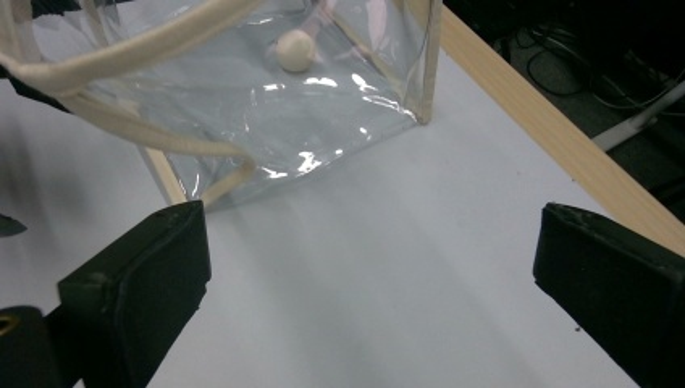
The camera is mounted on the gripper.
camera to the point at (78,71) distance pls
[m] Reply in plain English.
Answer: Close to 0.110 m.
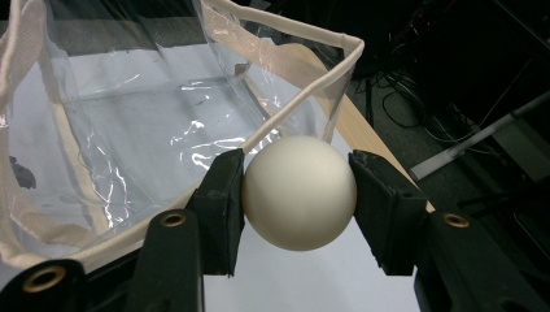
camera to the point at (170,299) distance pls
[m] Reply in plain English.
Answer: Close to 0.046 m.
